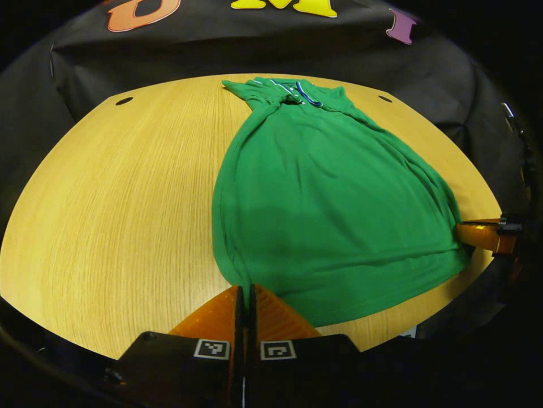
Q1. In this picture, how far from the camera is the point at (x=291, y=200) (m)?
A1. 0.174

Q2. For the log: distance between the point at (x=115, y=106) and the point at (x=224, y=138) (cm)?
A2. 42.7

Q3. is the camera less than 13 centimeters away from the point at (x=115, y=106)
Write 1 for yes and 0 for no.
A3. 0

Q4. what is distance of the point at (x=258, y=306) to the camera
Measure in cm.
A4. 9.9

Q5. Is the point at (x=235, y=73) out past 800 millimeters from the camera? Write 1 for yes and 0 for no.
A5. 0

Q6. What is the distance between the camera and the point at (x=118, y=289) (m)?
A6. 0.102

